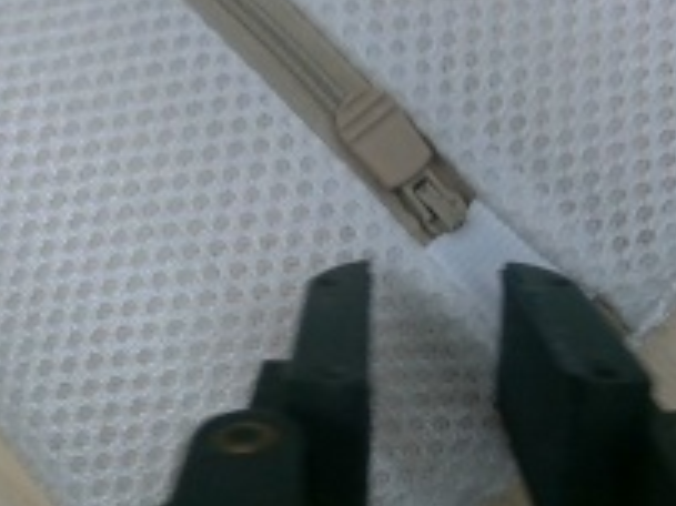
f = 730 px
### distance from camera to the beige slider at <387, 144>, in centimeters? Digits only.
12

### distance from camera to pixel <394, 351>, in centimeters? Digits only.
10

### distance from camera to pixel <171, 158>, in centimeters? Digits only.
13

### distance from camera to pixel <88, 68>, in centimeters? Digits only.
13

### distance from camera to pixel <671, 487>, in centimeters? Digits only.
6

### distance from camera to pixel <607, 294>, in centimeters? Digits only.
12

